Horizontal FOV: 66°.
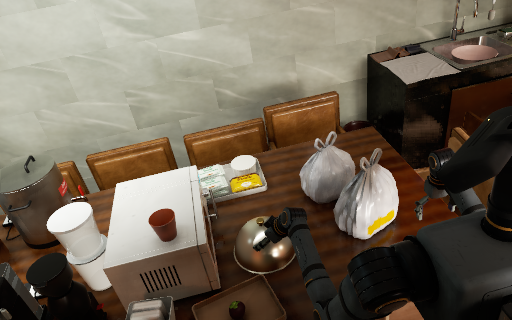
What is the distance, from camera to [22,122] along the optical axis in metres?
2.642

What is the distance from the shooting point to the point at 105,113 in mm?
2723

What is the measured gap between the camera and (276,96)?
2.912 m

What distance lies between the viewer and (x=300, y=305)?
1356 mm

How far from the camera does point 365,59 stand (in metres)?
2.894

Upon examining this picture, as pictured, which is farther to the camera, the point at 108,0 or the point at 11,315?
the point at 108,0

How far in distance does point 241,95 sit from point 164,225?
171.9cm

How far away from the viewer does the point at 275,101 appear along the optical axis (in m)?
2.932

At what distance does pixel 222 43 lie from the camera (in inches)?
103.32

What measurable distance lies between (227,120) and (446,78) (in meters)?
1.487

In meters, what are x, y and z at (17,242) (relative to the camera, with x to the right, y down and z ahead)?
(-1.119, 0.387, 1.855)

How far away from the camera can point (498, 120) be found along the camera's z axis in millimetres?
645

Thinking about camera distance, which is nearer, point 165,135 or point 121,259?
point 121,259

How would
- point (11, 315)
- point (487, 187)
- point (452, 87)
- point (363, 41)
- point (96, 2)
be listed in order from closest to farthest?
point (11, 315) → point (487, 187) → point (96, 2) → point (452, 87) → point (363, 41)

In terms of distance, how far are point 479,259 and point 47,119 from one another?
2.720 m

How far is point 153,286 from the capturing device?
1.373m

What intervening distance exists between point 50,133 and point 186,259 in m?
1.892

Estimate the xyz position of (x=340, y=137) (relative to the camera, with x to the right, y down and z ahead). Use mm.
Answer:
(465, -124, 2175)

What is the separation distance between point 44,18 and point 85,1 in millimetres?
264

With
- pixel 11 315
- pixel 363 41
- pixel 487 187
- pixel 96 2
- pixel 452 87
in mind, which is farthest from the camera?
pixel 363 41

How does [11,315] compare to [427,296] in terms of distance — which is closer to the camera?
[427,296]

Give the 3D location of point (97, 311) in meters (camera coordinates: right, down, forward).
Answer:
(-0.547, 0.523, 1.364)

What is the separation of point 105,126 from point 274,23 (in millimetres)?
1364
